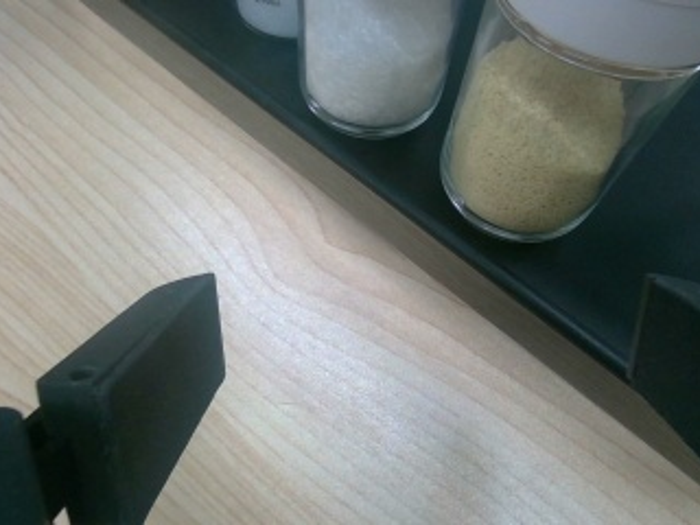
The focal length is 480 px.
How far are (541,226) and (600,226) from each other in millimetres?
37

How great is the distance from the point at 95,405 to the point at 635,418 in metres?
0.152

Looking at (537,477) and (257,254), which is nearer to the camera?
(537,477)

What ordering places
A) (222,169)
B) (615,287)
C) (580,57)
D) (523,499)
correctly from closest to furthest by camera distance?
(580,57) → (523,499) → (615,287) → (222,169)

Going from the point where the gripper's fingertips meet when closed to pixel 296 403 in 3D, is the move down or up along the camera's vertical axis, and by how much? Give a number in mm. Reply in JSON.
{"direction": "down", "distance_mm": 34}

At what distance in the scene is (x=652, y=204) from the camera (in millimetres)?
174

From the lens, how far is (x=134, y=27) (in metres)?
0.228

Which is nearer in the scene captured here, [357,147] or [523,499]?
[523,499]

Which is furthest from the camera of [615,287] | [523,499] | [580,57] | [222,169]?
[222,169]

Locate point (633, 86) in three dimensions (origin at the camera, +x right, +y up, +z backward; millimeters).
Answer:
(66, 41, -106)

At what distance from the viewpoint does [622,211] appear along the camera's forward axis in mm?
171

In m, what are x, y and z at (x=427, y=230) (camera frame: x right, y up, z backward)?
(0.026, 0.011, -0.159)

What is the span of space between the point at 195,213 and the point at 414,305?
86 millimetres

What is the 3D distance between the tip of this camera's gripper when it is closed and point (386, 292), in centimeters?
5.3

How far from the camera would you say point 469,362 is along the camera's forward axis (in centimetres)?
15.2

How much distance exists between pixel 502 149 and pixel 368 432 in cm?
9.1

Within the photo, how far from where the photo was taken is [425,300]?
163 millimetres

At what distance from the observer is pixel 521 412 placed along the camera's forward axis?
145 mm

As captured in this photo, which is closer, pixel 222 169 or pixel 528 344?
pixel 528 344

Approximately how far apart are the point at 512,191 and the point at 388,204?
0.184 ft

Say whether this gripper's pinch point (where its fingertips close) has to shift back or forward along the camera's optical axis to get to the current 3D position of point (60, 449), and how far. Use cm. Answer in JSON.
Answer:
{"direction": "back", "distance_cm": 5.1}

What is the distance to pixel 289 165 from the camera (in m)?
0.190

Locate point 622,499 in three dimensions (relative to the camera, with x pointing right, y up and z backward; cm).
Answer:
(8.0, -7.0, -13.3)

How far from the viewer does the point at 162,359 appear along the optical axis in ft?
0.239

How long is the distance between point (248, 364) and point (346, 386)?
3.1 cm

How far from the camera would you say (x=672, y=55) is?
0.099m

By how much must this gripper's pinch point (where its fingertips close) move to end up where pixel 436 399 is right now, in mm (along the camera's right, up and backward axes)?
(10, -34, -35)
